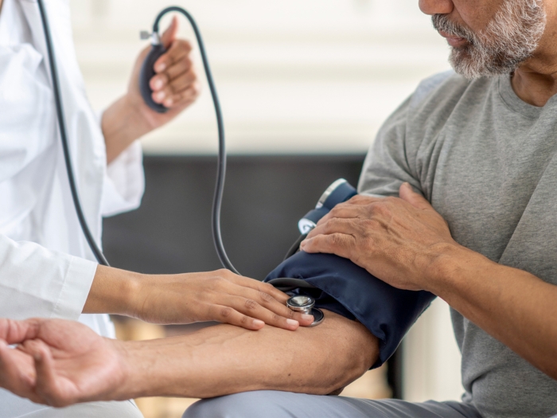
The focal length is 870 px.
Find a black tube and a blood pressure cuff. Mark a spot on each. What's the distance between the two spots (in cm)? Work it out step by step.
Black tube: pixel (222, 139), depth ≈ 100.0 cm
Blood pressure cuff: pixel (357, 296), depth ≈ 84.8 cm
Gap across the image ≈ 21.6 cm
Depth gap = 100.0 - 84.8 = 15.2 cm
Distance = √(gap across the image² + depth gap²) = √(21.6² + 15.2²) = 26.4 cm
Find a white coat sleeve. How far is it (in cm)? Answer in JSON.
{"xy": [124, 181], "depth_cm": 116.2}
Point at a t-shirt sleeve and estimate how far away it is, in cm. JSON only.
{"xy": [390, 158], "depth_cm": 97.5}
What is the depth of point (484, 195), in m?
0.885
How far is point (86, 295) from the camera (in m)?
0.830
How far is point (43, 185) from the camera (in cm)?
100.6
